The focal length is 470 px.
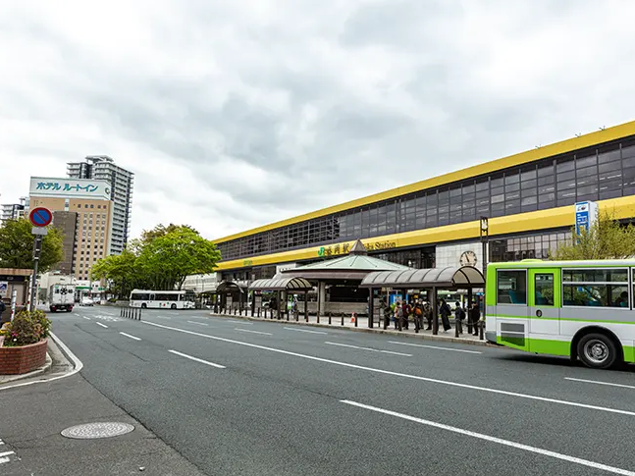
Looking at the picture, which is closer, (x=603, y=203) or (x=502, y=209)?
(x=603, y=203)

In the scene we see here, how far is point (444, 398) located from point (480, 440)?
2362mm

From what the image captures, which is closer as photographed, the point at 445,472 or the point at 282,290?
the point at 445,472

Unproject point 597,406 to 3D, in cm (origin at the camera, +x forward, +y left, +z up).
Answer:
(744, -447, -270)

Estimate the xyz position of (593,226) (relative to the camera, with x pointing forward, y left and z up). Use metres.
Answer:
(25.31, -14.98, 0.63)

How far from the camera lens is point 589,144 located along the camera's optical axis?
1254 inches

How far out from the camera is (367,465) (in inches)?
188

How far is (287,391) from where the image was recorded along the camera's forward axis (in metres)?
8.59

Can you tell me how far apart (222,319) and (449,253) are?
20048 mm

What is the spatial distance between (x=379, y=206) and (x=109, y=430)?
47626mm

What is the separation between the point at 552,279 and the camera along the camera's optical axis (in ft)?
43.5

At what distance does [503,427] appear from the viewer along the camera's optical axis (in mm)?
6158

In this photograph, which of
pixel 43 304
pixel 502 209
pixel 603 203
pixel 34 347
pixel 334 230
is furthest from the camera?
pixel 43 304

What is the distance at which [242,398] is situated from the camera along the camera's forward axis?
798cm

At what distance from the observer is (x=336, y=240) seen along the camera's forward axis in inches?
2317

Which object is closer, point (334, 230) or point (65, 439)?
point (65, 439)

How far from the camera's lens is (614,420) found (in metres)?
6.57

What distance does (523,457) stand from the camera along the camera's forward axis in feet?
16.4

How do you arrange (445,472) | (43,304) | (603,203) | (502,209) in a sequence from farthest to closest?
(43,304), (502,209), (603,203), (445,472)

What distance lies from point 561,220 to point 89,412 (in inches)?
1251

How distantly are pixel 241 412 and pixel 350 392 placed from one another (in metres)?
2.27

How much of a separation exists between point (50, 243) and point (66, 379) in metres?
46.2

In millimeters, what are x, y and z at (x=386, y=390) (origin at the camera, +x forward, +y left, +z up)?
(8684, -1266, -2798)
